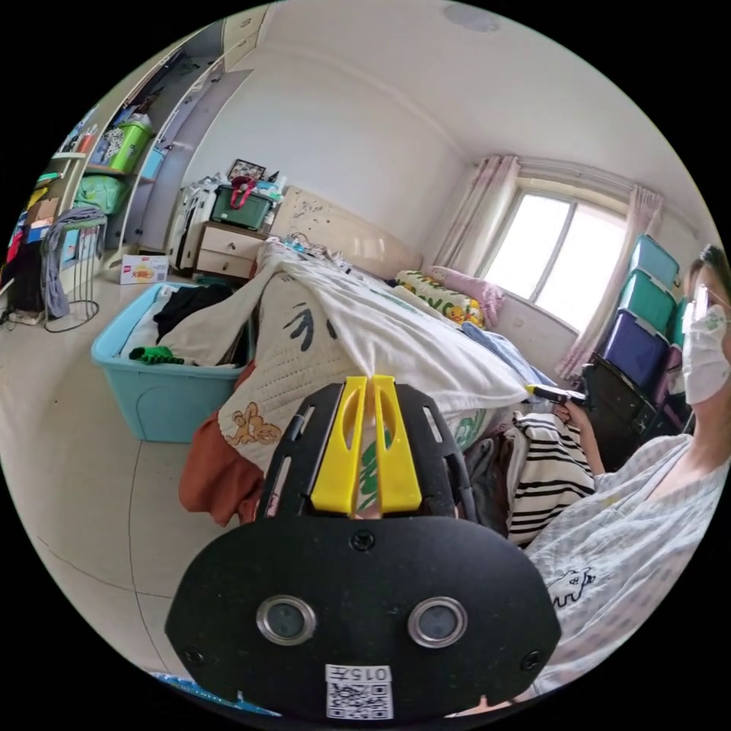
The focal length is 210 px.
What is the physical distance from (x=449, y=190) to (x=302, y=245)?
10.623 ft

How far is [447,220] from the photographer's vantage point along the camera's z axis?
3.375 m

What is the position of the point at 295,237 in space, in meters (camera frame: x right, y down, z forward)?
(-0.971, -1.740, 2.353)

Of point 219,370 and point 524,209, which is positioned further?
point 524,209

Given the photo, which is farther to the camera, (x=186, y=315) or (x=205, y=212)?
(x=205, y=212)

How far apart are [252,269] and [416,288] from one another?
6.950ft

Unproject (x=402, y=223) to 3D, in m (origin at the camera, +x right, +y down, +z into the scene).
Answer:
(0.585, -2.661, 3.281)

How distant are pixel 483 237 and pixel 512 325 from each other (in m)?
1.676

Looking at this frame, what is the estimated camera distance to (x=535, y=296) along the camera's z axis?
257.4 cm

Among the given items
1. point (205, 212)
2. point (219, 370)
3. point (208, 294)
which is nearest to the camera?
point (219, 370)

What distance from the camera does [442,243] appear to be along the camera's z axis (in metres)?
3.483

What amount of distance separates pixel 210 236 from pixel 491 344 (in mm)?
2848

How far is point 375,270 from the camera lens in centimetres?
357.8

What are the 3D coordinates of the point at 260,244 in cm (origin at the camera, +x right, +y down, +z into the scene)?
(-126.5, -147.6, 202.8)

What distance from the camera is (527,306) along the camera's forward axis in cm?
250.6

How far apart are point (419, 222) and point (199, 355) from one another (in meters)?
4.229

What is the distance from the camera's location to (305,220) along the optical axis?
2.588m

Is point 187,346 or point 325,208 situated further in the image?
point 325,208

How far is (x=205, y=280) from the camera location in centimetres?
187.8

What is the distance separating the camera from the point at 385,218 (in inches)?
122.58

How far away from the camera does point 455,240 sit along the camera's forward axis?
325.7 centimetres

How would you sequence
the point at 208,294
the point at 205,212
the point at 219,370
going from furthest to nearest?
the point at 205,212 → the point at 208,294 → the point at 219,370

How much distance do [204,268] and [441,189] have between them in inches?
165.41
